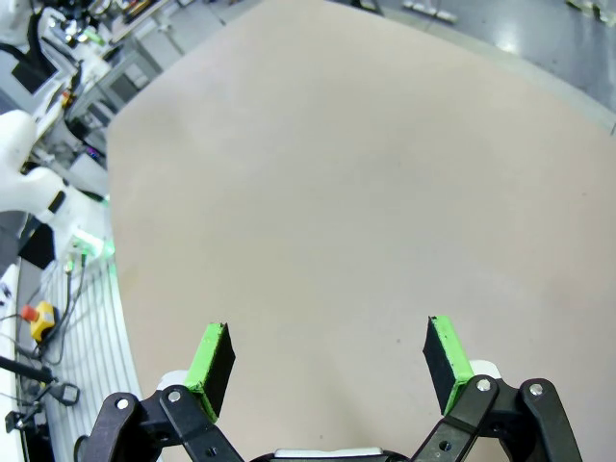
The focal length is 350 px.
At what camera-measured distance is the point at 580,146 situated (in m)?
0.28

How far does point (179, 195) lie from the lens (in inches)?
19.74

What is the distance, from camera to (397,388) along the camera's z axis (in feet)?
0.86

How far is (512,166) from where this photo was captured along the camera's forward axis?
306 millimetres

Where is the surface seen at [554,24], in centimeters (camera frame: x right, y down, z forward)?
(161.4, -140.5, 154.7)

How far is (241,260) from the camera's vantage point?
392 mm

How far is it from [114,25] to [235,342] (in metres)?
2.46

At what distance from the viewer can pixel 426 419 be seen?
9.43 inches

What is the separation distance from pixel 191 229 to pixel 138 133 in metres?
0.39

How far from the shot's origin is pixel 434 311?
0.28 m

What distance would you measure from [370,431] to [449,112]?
0.35 m

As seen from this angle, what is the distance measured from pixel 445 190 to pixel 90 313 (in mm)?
761

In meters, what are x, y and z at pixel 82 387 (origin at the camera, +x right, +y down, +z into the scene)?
(-0.485, 0.318, 0.595)

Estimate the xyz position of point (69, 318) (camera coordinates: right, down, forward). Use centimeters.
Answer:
(-59.0, 19.5, 71.3)

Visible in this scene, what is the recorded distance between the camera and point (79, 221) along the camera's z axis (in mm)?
701

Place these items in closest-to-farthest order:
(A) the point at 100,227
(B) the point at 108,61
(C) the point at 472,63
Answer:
(C) the point at 472,63 < (A) the point at 100,227 < (B) the point at 108,61

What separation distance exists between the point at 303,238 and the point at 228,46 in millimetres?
595

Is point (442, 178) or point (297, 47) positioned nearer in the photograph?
point (442, 178)

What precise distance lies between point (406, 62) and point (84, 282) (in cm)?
84.9

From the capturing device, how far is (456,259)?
0.954 ft

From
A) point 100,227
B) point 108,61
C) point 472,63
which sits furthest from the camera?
point 108,61

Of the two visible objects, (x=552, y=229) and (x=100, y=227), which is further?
(x=100, y=227)

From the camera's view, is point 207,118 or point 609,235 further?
point 207,118
